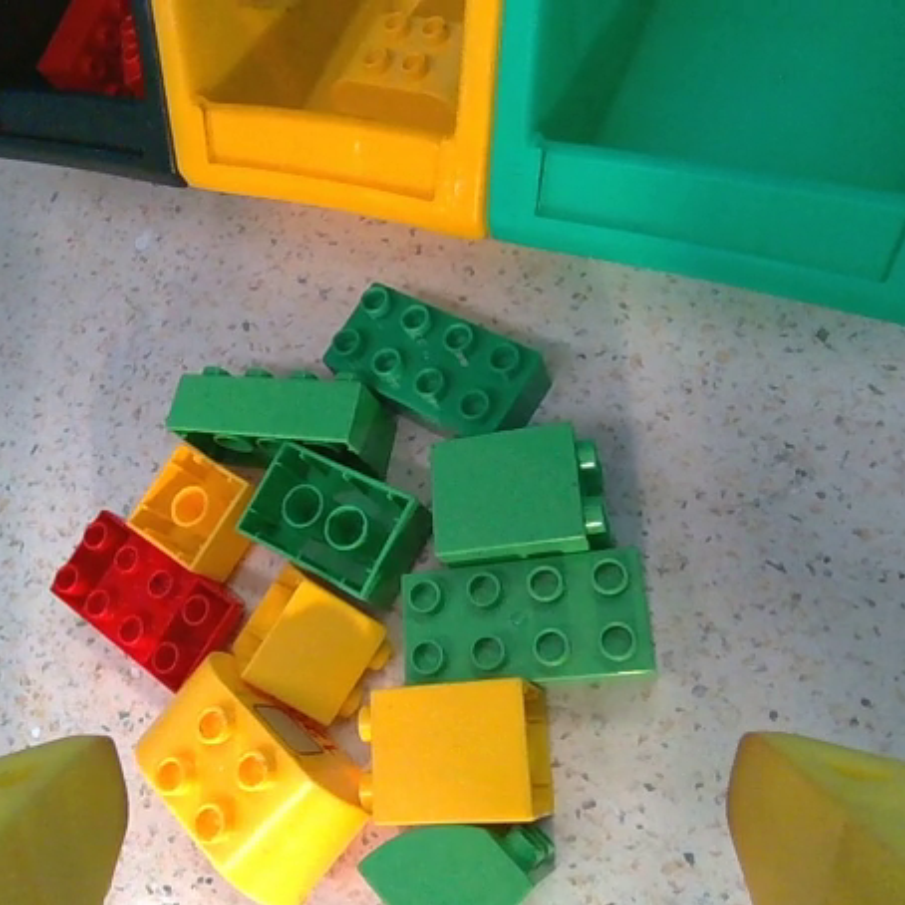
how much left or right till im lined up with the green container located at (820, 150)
12.1 cm to the right.

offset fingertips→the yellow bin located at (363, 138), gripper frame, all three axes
1.8 cm to the left; 6.2 cm up; 19.3 cm forward.

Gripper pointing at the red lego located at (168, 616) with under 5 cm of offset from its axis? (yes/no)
No.

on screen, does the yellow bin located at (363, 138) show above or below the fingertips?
Above.

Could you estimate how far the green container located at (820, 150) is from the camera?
23.4 cm.

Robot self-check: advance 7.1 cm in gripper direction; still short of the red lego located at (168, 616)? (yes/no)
Yes.

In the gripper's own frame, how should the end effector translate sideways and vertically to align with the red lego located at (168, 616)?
7.6 cm to the left; 6.7 cm down.

